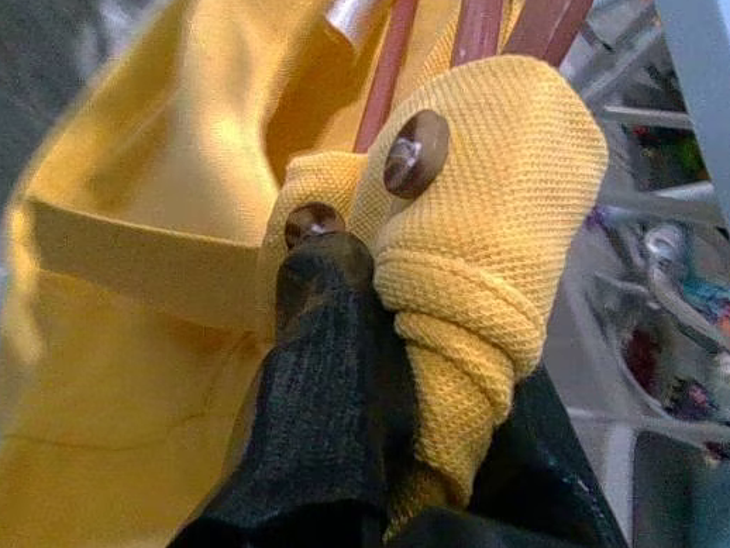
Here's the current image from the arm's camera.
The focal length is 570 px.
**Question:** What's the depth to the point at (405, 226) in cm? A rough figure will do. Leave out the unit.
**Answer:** 7

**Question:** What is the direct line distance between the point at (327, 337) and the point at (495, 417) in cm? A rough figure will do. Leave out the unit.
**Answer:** 2

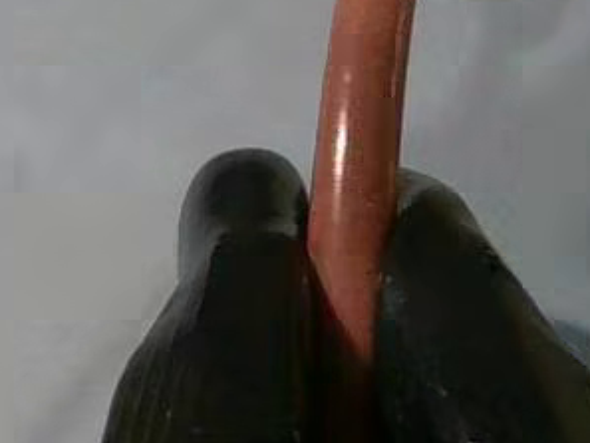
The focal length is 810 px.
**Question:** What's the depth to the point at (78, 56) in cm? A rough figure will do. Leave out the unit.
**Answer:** 21

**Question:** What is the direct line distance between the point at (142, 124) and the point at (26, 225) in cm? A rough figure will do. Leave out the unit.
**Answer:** 4

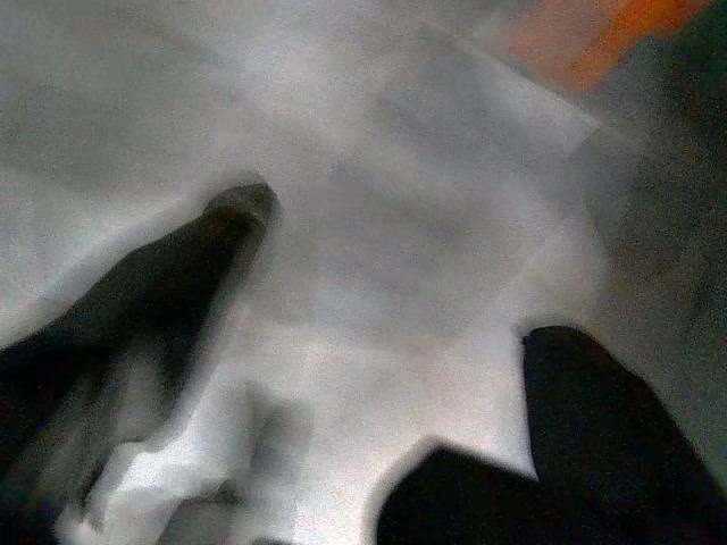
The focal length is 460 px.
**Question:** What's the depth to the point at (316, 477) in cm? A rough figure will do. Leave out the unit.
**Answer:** 60

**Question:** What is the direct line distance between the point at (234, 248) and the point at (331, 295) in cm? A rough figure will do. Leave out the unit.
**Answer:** 55

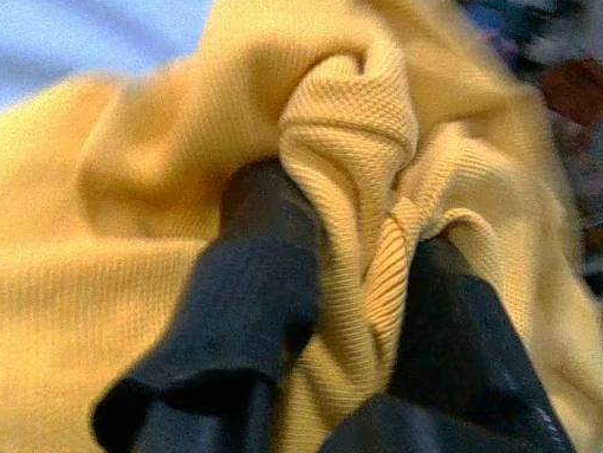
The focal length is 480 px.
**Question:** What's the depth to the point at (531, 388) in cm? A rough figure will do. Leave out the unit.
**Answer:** 6

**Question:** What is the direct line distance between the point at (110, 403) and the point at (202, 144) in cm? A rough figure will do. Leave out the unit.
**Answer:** 4

